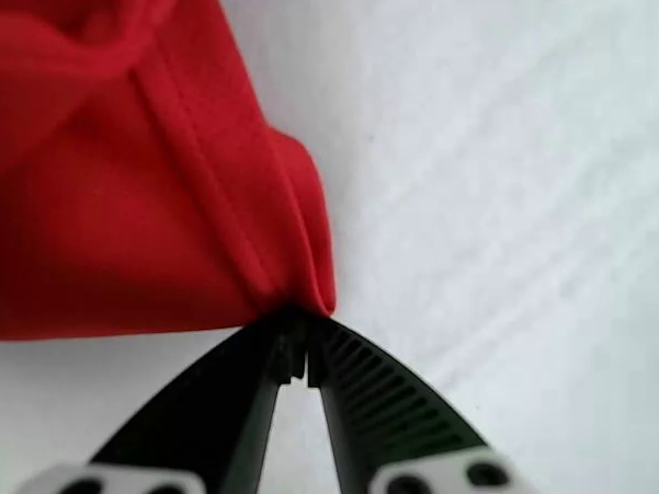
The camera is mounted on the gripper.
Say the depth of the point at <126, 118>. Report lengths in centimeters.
11.2 cm, roughly.
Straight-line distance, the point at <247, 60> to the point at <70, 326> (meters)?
Approximately 0.083 m.
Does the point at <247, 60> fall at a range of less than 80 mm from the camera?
no
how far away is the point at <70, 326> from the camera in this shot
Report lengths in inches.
Somewhere near 5.0 in.
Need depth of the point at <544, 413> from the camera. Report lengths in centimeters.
It's roughly 22.5 cm from the lens.
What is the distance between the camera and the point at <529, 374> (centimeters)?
It's about 21.1 cm away.
